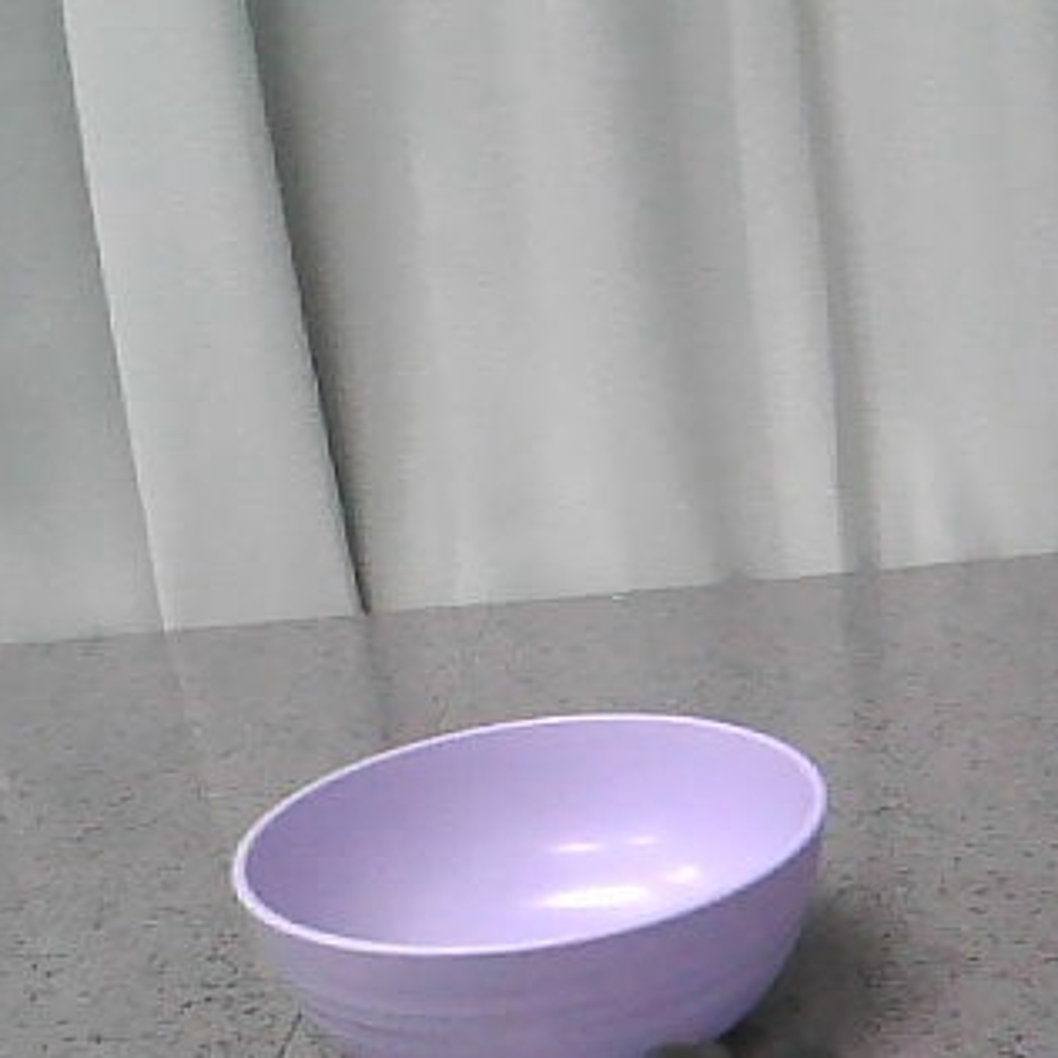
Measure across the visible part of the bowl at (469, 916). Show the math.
Actual size ≈ 11.4 cm
Endpoints: (260, 940), (812, 879)
Size in pixels = √((812 - 260)² + (940 - 879)²) = 555 px
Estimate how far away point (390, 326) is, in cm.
77.1
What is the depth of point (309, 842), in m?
0.401
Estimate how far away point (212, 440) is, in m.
0.762
